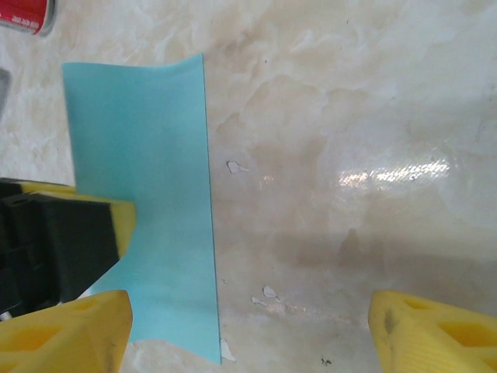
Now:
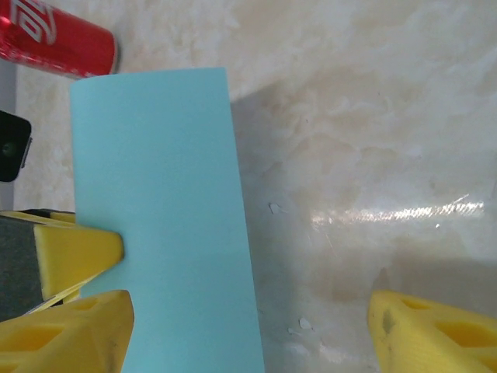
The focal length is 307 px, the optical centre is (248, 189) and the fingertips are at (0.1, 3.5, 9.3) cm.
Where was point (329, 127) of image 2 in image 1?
[291, 68]
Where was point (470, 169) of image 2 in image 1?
[452, 109]
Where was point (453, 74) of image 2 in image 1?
out of view
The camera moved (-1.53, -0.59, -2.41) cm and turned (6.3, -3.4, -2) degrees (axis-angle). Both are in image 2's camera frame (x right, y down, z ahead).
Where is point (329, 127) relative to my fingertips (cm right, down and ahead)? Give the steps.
Match in image 1: (291, 68)
Lens distortion: small
With the camera's turn undone = (291, 68) rotated by (-6.3, 3.4, 2) degrees = (311, 106)
Parallax in y = 106 - 127 = -21 px
Pixels from centre = 106 - 189 = -83 px
Depth = (focal length × move down - pixels from centre × move ahead) / parallax = (307 × (-0.59) - (-83) × (-2.41)) / (-21) = (-181.13 - 200.03) / (-21) = -381.16 / (-21) = 18.2 cm
Right of the camera = (x - centre x) × depth / focal length = (329 - 248) × 18.2 / 307 = 4.8 cm
Down from the camera = (y - centre y) × depth / focal length = (127 - 189) × 18.2 / 307 = -3.7 cm
From the fingertips = (right, down, depth) - fingertips = (4.8, -3.7, 18.2) - (0.1, 3.5, 9.3) = (4.7, -7.2, 8.9) cm
Is that point where the fingertips would close? no
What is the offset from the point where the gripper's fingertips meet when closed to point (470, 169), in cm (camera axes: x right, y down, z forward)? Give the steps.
Match in image 1: (452, 109)
Lens distortion: small
With the camera's turn undone = (452, 109) rotated by (-6.3, 3.4, 2) degrees = (477, 149)
Parallax in y = 149 - 169 = -20 px
Pixels from centre = 149 - 189 = -40 px
Depth = (focal length × move down - pixels from centre × move ahead) / parallax = (307 × (-0.59) - (-40) × (-2.41)) / (-20) = (-181.13 - 96.4) / (-20) = -277.53 / (-20) = 13.9 cm
Right of the camera = (x - centre x) × depth / focal length = (470 - 248) × 13.9 / 307 = 10.1 cm
Down from the camera = (y - centre y) × depth / focal length = (169 - 189) × 13.9 / 307 = -0.9 cm
From the fingertips = (right, down, depth) - fingertips = (10.1, -0.9, 13.9) - (0.1, 3.5, 9.3) = (10.0, -4.4, 4.6) cm
Is that point where the fingertips would close? no
